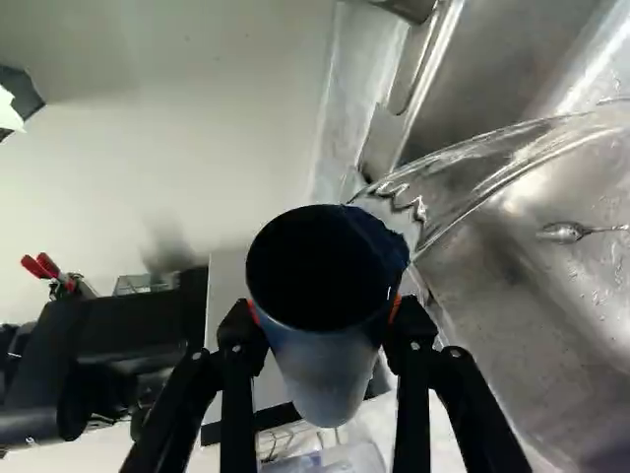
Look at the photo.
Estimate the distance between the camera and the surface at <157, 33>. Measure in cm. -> 31.6 cm
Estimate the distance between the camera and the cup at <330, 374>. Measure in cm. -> 11.7 cm
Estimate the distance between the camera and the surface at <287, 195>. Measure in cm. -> 57.7 cm
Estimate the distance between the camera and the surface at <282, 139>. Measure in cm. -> 47.0 cm
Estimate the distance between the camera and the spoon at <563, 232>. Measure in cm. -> 33.4 cm
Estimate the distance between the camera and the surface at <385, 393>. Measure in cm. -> 46.0 cm
